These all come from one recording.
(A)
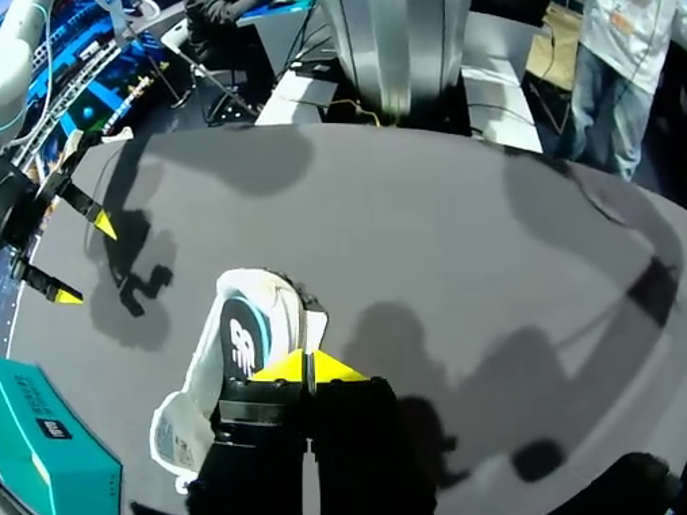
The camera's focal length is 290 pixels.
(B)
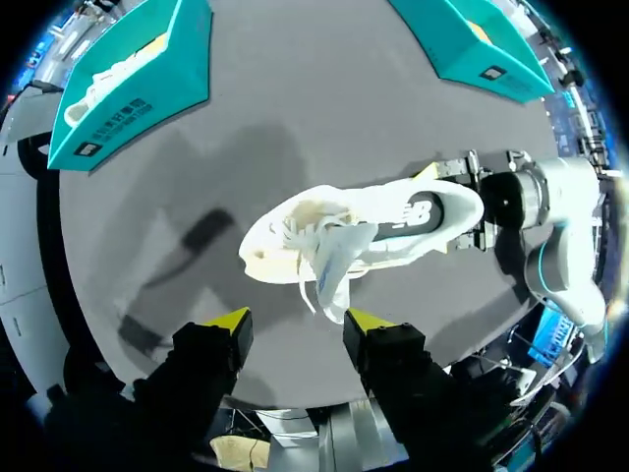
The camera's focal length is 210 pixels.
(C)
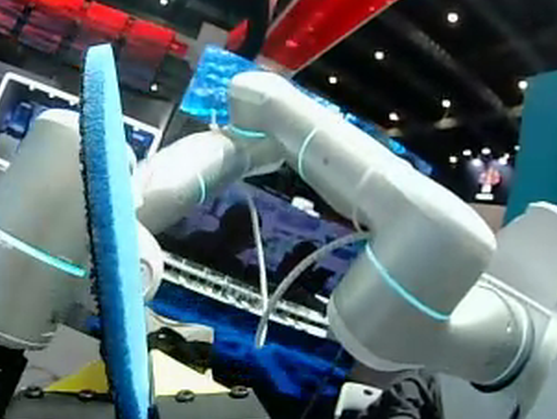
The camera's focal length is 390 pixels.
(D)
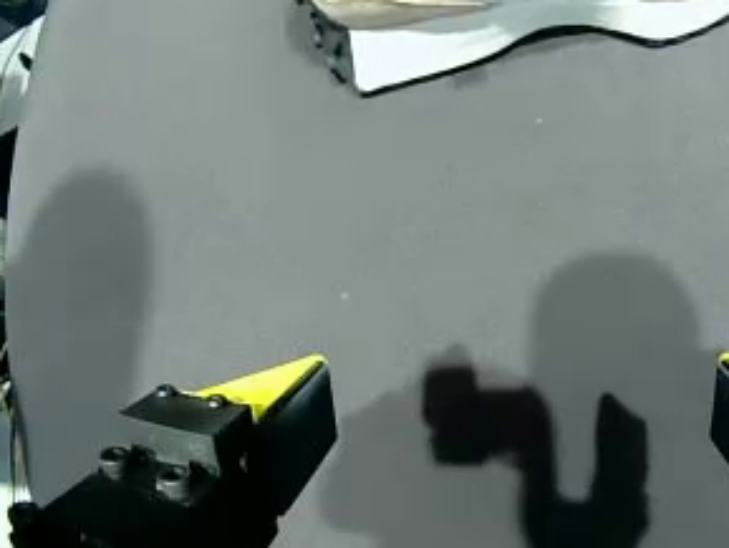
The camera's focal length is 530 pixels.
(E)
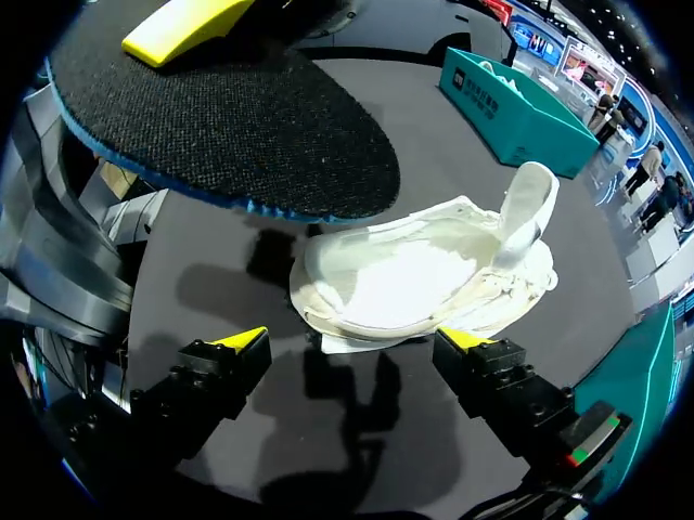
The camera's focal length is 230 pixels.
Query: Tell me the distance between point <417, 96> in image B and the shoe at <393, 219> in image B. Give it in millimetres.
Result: 224 mm
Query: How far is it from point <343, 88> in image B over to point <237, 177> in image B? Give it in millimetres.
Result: 208 mm
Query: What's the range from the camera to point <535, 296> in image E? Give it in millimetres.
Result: 175 mm
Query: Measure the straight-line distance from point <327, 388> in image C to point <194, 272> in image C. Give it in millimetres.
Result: 1284 mm
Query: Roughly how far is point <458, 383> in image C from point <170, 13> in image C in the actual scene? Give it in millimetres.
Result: 7008 mm
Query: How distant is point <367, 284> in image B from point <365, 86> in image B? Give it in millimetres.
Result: 308 mm
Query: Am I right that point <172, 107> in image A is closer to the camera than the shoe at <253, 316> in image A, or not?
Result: No
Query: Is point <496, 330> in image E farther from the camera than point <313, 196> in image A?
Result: No
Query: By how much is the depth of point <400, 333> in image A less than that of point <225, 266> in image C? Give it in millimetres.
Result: 2276 mm
